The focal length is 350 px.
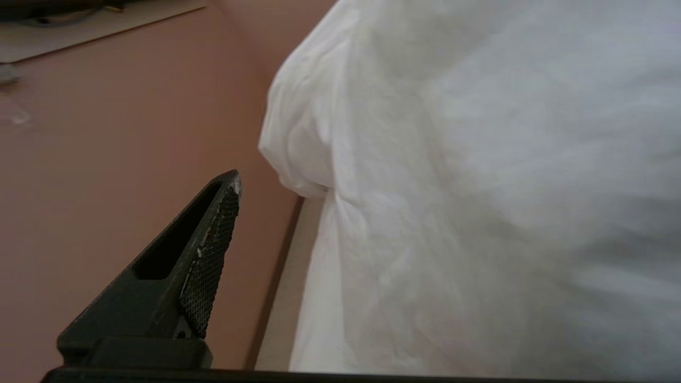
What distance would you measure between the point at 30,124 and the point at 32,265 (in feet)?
1.25

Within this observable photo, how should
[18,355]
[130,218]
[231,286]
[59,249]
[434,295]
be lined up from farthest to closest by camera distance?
1. [231,286]
2. [130,218]
3. [59,249]
4. [18,355]
5. [434,295]

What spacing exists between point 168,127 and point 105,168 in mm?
340

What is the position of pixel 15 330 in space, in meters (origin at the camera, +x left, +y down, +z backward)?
(0.652, 0.267, -0.684)

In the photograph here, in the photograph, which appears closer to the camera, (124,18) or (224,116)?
(124,18)

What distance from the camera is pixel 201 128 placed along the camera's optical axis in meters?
1.45

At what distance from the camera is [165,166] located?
1197mm

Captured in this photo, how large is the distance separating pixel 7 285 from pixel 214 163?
80.2cm

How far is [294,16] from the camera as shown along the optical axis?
190.8 cm

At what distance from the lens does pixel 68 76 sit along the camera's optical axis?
1.03 metres

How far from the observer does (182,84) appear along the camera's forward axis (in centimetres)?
147.2

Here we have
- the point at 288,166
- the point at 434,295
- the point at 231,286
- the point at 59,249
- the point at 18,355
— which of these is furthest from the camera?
the point at 231,286

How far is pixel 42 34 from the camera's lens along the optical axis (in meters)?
1.02

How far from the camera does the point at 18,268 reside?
73.1 centimetres

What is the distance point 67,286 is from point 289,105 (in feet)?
2.57

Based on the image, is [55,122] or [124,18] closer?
[55,122]

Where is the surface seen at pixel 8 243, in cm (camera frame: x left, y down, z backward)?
(71.7, 10.2, -73.4)

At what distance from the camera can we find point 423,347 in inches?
5.49

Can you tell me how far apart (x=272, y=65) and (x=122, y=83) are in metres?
1.02

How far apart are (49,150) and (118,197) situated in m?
0.20

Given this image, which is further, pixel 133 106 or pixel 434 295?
pixel 133 106

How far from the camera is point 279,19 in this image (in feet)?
6.31

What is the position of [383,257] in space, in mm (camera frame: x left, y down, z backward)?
(-19, 28, -158)
